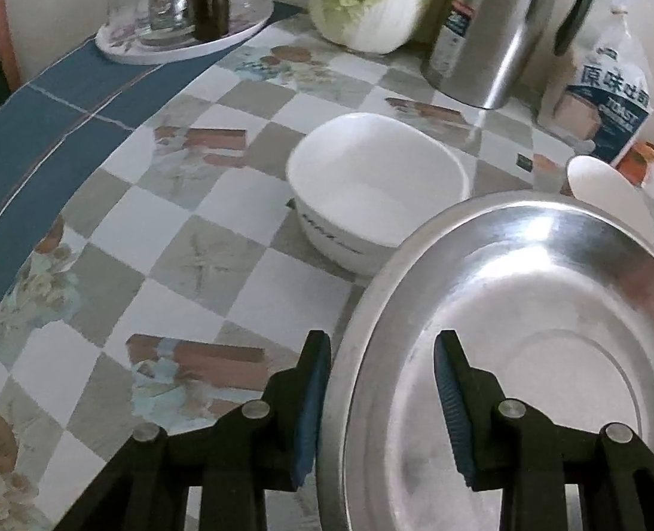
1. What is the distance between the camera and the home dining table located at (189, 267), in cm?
24.5cm.
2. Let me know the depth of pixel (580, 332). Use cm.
15.7cm.
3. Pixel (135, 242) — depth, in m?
0.249m.
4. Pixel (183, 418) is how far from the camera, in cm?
19.5cm.
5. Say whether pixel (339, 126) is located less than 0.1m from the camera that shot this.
Nope.
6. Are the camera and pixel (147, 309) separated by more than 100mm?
Yep.
